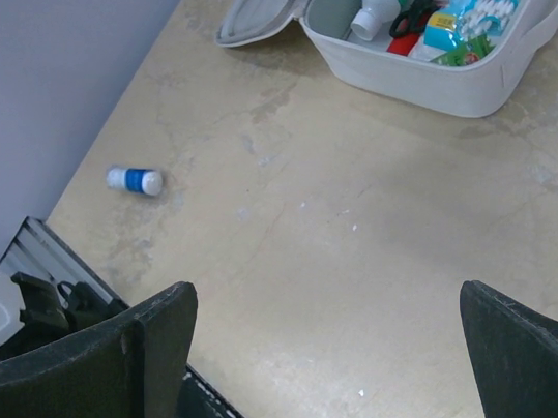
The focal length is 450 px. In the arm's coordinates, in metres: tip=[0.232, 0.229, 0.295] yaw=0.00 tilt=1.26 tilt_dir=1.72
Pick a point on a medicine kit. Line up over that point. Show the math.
Medicine kit: at (477, 29)
Going straight down, the gripper lands at: (469, 356)
Offset right in the image ≈ 0.047 m
Offset up in the image ≈ 0.291 m
Image right, in the arm's axes = (cos(yaw), sin(yaw)) = (cos(0.00), sin(0.00)) = (1.000, 0.000)
Image up, in the arm's axes = (-sin(yaw), cos(yaw)) = (0.000, 1.000)
Move = offset right · image right + offset up · image up = 0.047 · (1.000, 0.000) + 0.291 · (0.000, 1.000) = (0.047, 0.291) m
Goal = tip + move = (0.232, 0.229) + (0.047, 0.291) = (0.279, 0.520) m
Distance to move = √(0.047² + 0.291²) = 0.295 m
Lined up before the move (within 0.02 m)? 0.295 ≥ 0.02, so no
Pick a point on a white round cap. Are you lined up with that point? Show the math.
White round cap: at (368, 23)
Going straight down, the gripper lands at: (469, 356)
Offset right in the image ≈ -0.063 m
Offset up in the image ≈ 0.351 m
Image right, in the arm's axes = (cos(yaw), sin(yaw)) = (cos(0.00), sin(0.00)) = (1.000, 0.000)
Image up, in the arm's axes = (-sin(yaw), cos(yaw)) = (0.000, 1.000)
Move = offset right · image right + offset up · image up = -0.063 · (1.000, 0.000) + 0.351 · (0.000, 1.000) = (-0.063, 0.351) m
Goal = tip + move = (0.232, 0.229) + (-0.063, 0.351) = (0.169, 0.580) m
Distance to move = √((-0.063)² + 0.351²) = 0.357 m
Lined up (within 0.02 m)? 0.357 ≥ 0.02, so no
